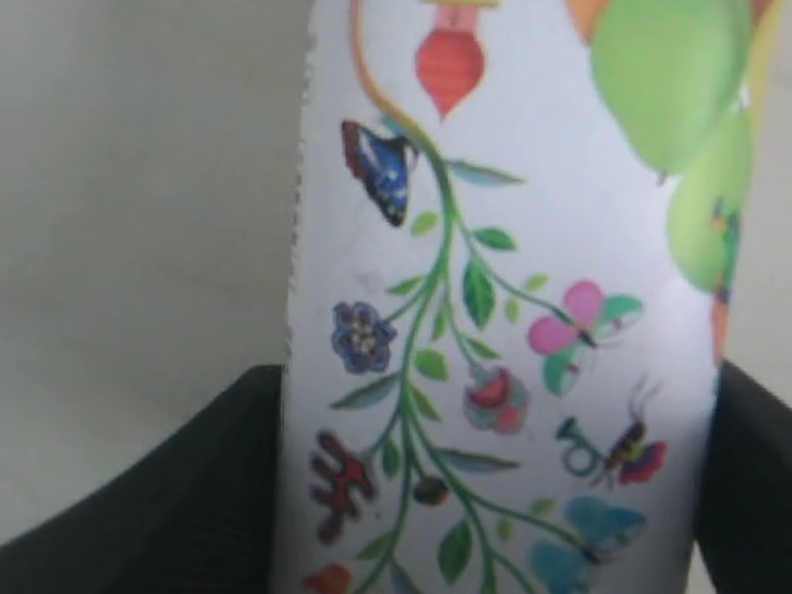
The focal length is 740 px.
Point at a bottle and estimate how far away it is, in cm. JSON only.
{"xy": [511, 256], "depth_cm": 8.7}
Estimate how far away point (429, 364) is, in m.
0.09
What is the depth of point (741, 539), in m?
0.10
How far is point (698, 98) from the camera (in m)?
0.09
